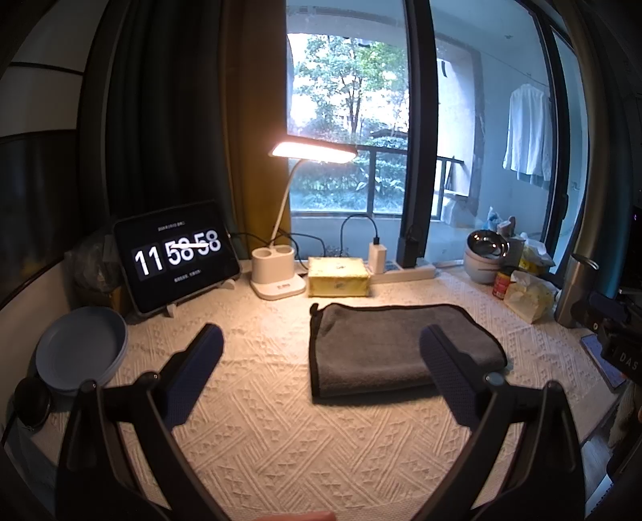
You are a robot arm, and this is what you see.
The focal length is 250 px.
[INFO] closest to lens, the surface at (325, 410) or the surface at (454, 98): surface at (325, 410)
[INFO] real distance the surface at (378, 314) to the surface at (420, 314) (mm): 80
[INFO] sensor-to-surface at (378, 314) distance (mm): 419
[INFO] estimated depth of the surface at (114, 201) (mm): 397
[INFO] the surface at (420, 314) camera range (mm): 417
